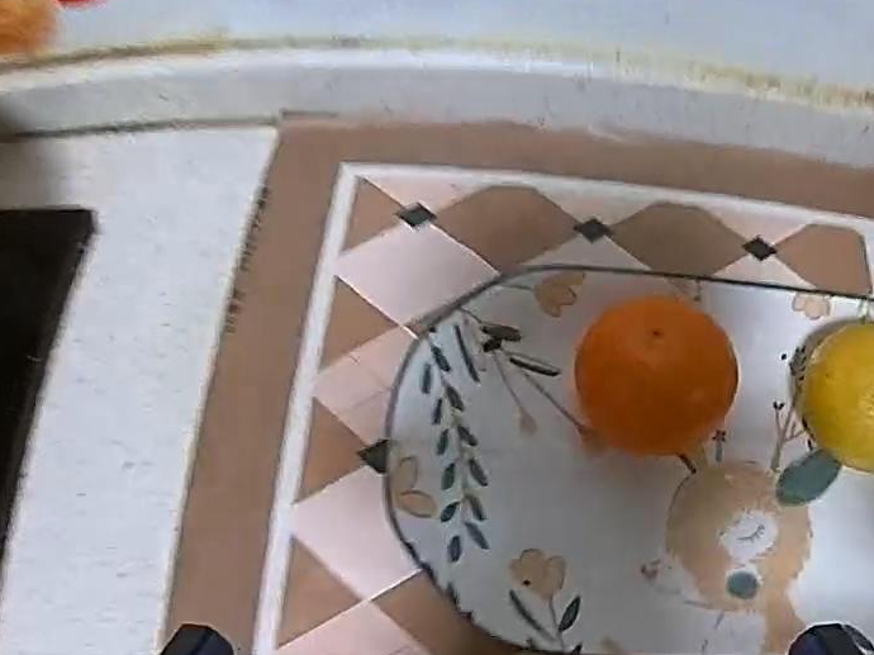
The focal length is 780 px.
### For the lemon @ (x=873, y=395) to have a smaller x coordinate than the orange fruit @ (x=655, y=374), which way must the x-axis increase across the image: right or left?
left

### To stop the lemon @ (x=873, y=395) from being pushed sideways into the orange fruit @ (x=655, y=374), which side of the lemon @ (x=873, y=395) should a stopper go on, right or left, as the camera sees it?
left

